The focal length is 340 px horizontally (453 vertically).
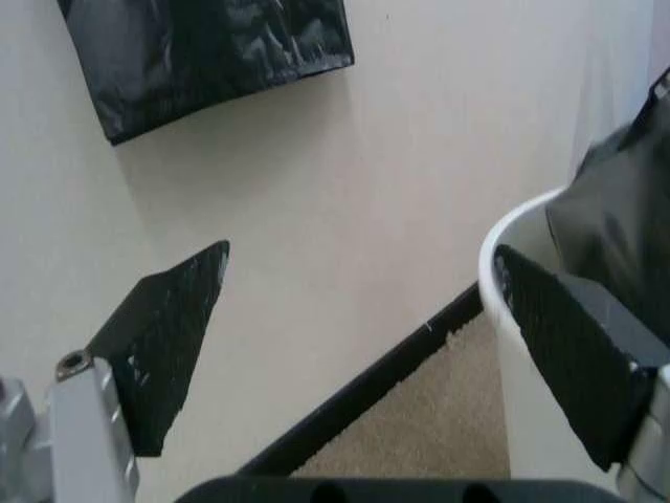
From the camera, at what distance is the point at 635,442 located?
73 millimetres

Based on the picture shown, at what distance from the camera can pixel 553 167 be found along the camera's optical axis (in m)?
0.769

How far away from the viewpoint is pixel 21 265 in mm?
319

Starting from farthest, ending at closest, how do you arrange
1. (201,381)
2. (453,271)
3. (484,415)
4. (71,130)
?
(453,271), (484,415), (201,381), (71,130)

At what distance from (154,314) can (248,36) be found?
0.310m

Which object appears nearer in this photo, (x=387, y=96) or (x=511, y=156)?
(x=387, y=96)

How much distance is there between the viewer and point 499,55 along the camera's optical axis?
0.611m

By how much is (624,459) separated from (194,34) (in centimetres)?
35.1

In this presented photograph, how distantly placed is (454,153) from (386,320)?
0.249 m

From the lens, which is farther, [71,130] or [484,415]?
[484,415]

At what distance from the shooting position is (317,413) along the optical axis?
21.01 inches

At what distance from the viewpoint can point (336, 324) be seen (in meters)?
0.528

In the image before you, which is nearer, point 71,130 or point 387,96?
point 71,130

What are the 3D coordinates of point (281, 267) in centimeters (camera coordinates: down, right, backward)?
(1.3, -7.0, -46.3)

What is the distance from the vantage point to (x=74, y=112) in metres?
0.321

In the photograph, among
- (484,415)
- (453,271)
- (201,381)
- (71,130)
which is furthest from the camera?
(453,271)

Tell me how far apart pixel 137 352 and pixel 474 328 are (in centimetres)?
67.7

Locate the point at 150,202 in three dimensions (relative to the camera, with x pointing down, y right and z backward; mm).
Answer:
(-43, -200, -369)

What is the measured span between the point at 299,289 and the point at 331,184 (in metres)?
0.120

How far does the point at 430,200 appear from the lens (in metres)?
0.585

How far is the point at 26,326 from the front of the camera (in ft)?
1.079

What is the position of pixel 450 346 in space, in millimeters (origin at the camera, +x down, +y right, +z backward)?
(130, 223, -642)

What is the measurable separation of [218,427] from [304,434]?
0.134 meters
